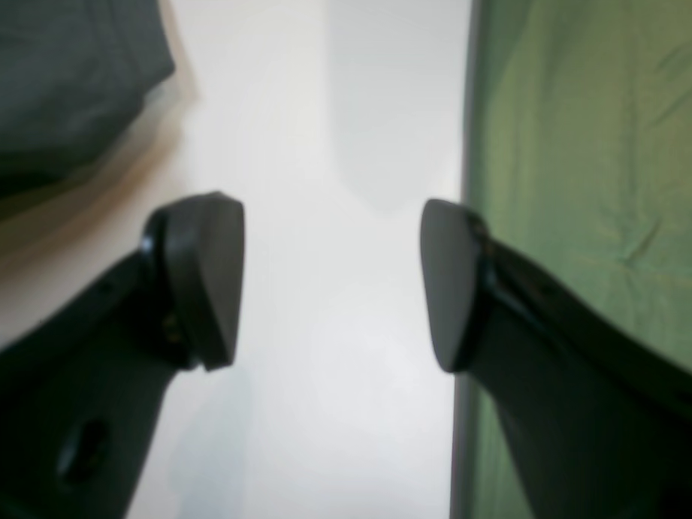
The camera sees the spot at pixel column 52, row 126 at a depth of 14.4 centimetres.
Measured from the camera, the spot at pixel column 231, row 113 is 19.1 centimetres away.
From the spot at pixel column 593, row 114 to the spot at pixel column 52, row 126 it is 32.4 centimetres.
